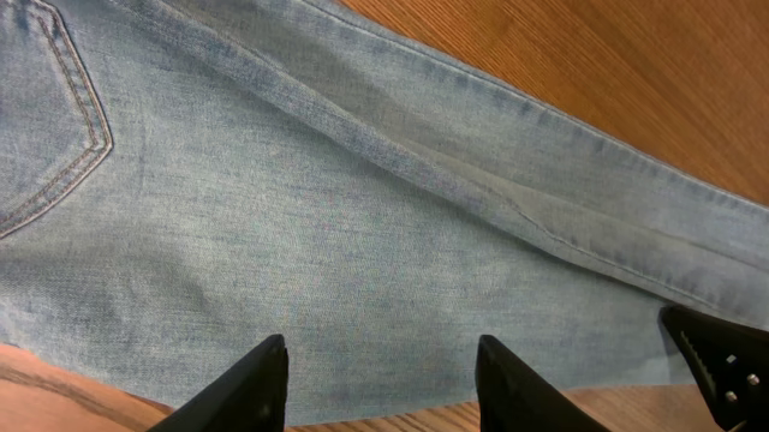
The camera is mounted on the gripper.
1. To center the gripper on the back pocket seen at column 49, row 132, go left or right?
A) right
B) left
B)
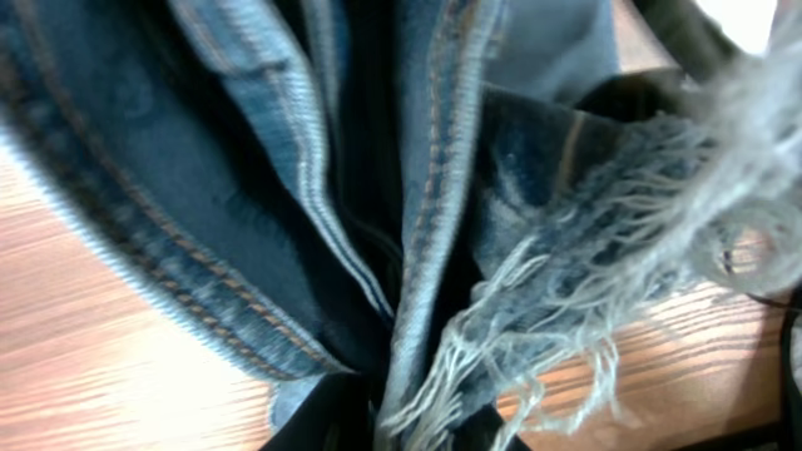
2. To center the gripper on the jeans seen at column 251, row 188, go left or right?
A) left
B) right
A)
